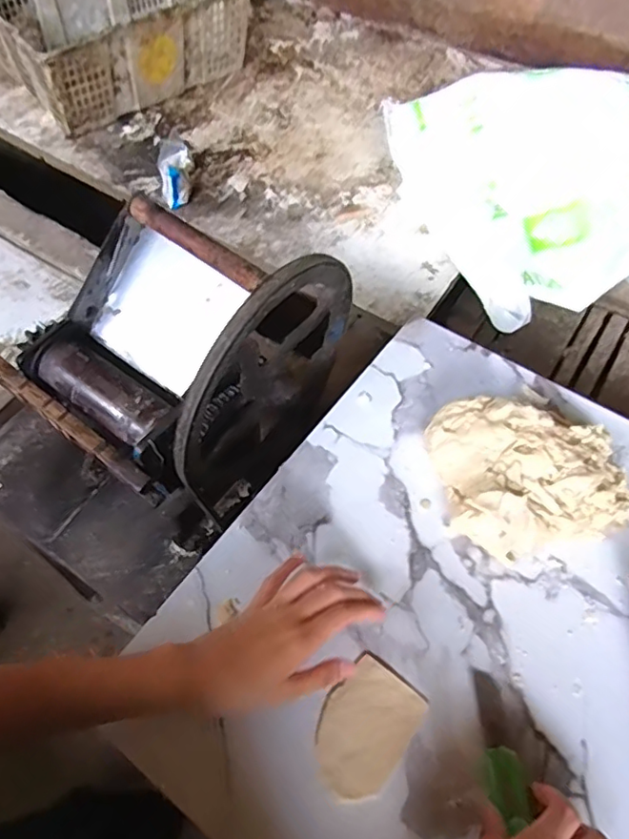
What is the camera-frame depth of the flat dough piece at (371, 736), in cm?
41.5
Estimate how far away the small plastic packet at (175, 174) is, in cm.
102.3
